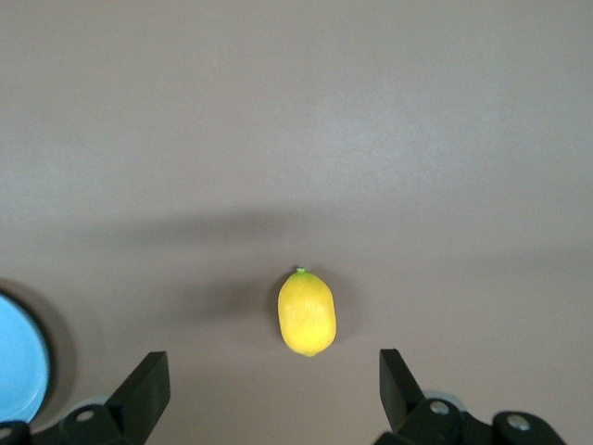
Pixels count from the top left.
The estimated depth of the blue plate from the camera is 41.4 centimeters.
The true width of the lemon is 5.6 centimeters.
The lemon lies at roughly 35.8 centimeters from the camera.
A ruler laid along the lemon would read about 9.0 centimeters.
